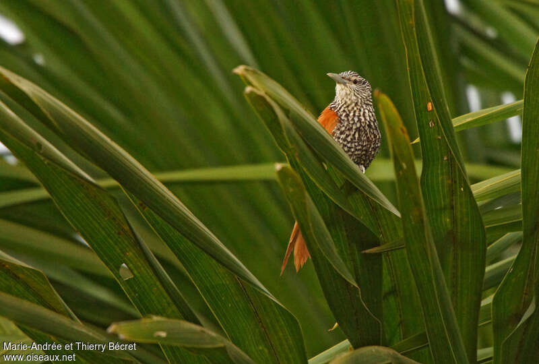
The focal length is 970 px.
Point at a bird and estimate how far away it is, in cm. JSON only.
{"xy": [347, 135], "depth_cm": 72.9}
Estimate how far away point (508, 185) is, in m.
0.524
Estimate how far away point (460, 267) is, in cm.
50.3
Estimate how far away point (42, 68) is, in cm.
79.7
